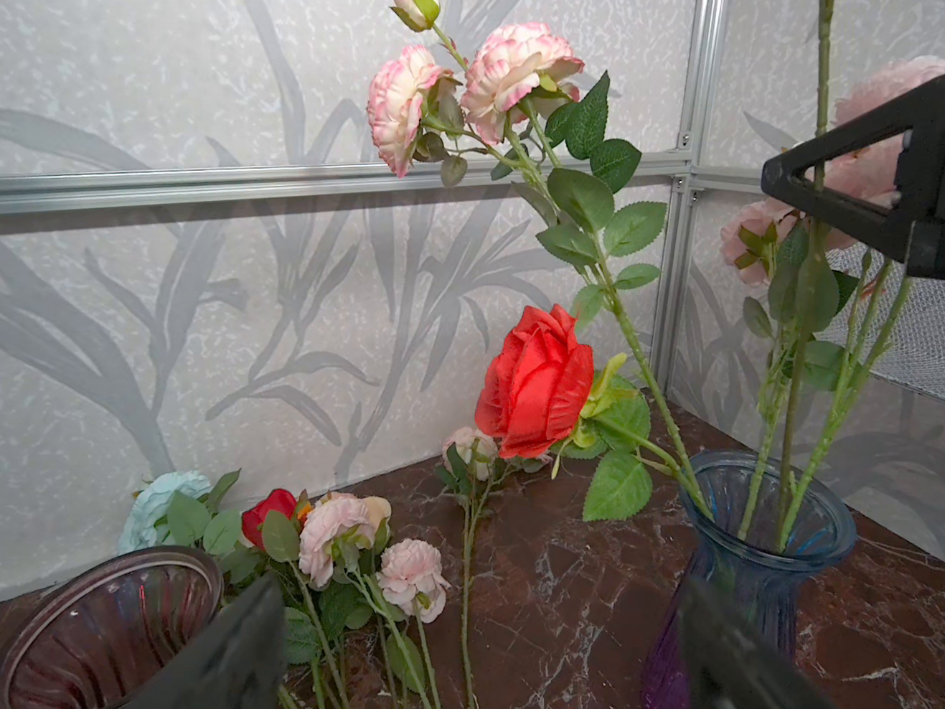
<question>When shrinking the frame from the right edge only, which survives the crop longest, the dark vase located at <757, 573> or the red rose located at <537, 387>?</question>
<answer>The red rose</answer>
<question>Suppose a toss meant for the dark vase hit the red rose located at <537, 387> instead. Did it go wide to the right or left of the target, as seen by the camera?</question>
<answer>Left</answer>
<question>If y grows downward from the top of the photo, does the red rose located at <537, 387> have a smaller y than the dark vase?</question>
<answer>Yes</answer>
